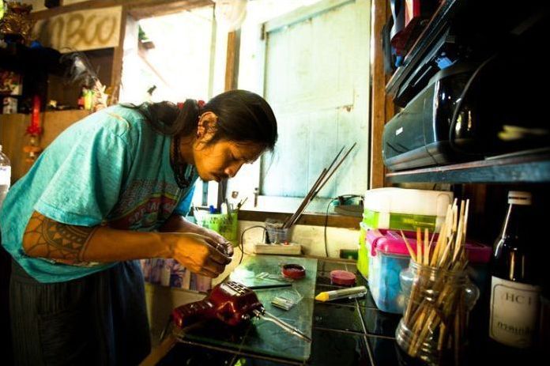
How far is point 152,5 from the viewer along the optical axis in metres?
2.05

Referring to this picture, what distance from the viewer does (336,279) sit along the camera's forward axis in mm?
1055

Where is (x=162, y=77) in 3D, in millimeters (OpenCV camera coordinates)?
(-1272, -1197, 2881)

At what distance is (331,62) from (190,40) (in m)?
1.32

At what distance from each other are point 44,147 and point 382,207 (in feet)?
8.65

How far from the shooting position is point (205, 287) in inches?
64.2

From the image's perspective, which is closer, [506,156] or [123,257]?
[506,156]

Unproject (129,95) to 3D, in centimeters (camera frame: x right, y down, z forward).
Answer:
(-126, -76, 220)

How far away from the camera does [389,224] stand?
3.24 ft

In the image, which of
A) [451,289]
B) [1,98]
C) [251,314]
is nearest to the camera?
[451,289]

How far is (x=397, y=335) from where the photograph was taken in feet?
2.16

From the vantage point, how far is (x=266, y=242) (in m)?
1.58

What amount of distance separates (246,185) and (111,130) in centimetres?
130

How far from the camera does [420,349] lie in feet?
1.95

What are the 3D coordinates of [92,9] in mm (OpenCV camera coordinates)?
(-1588, -1502, 2213)

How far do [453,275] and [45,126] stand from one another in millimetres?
2858

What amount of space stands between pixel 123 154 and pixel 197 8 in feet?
6.09

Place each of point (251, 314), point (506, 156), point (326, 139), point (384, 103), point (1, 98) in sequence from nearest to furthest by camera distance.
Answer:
point (506, 156), point (251, 314), point (384, 103), point (326, 139), point (1, 98)

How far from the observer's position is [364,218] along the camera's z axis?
1188 mm

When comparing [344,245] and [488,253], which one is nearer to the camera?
[488,253]

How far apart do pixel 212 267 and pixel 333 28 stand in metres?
1.83

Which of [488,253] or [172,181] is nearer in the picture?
[488,253]

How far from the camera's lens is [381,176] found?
1.52 m
